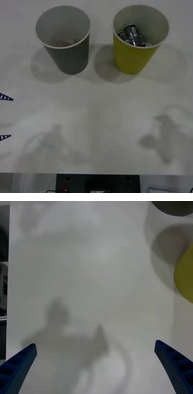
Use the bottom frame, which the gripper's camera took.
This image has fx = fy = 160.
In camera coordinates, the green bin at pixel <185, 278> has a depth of 35.8 cm.
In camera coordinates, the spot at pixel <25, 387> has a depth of 31.9 cm.
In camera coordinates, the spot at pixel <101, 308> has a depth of 37.6 cm.
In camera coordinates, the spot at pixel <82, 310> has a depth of 37.3 cm.
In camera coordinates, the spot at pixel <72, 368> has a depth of 33.3 cm.
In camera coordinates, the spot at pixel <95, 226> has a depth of 44.7 cm.
